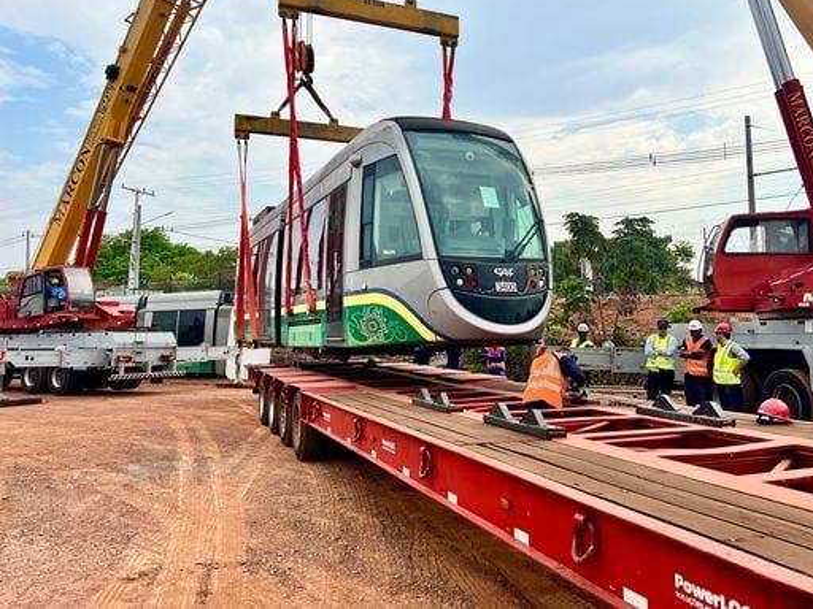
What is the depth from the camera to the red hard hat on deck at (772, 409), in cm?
495.3
